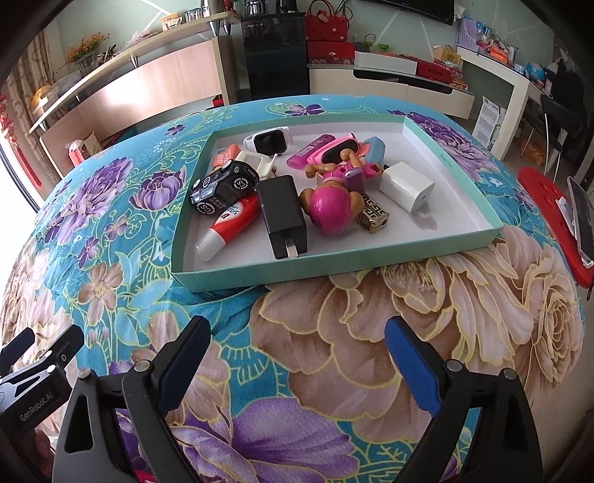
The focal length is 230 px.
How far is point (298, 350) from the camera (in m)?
0.139
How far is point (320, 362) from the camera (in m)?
0.133
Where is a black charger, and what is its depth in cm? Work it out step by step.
Position in the image: (282, 214)
Edge pixels: (265, 222), (302, 212)
Span in pixels = √((302 - 265)² + (222 - 212)²) = 38 px
Real span ≈ 2.6 cm
Distance = focal length × real span / span in pixels = 230 × 2.6 / 38 = 15.7 cm
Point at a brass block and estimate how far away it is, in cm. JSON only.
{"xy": [372, 216], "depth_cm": 17.6}
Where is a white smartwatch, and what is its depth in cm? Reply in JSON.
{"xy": [269, 139], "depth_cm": 24.6}
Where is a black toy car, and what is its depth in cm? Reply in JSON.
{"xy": [222, 184], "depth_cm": 17.3}
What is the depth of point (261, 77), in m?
0.953
